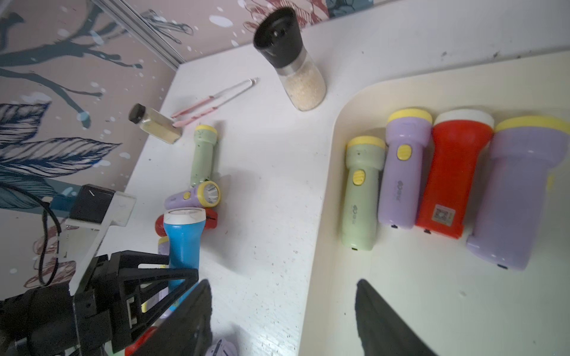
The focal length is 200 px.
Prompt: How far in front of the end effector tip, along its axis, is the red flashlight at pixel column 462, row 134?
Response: 128mm

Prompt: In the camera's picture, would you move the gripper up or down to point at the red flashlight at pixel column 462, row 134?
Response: Up

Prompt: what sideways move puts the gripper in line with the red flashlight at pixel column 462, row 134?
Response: Right 170mm

